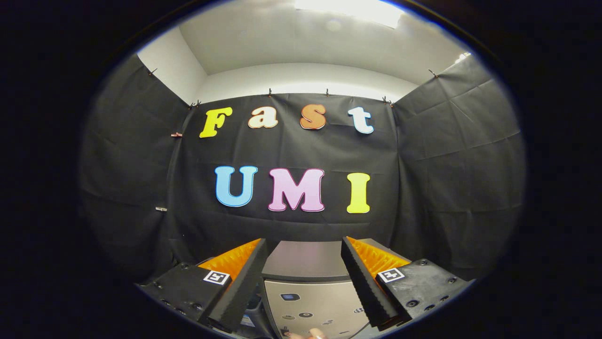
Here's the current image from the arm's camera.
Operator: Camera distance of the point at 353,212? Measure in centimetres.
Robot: Around 92.7 cm
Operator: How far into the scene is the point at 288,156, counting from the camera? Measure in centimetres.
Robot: Around 102.6 cm
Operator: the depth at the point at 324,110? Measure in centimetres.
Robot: Around 112.6 cm
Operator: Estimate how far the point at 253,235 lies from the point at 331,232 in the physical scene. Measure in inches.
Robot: Around 19.6 in
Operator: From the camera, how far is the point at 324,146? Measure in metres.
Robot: Around 1.045 m
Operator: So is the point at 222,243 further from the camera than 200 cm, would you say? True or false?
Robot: False
